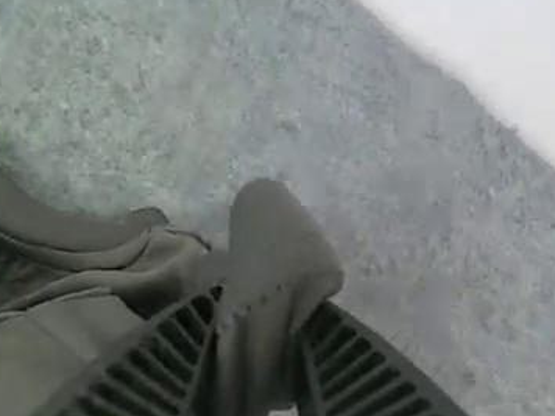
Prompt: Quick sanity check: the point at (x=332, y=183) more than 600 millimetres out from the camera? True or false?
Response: false

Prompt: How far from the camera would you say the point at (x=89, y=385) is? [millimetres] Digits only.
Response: 98

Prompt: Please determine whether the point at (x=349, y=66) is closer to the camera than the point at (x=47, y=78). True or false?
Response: false

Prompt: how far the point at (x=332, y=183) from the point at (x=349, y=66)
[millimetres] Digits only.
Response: 70

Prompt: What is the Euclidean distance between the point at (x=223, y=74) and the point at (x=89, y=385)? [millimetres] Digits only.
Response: 274

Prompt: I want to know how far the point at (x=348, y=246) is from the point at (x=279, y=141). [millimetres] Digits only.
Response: 66

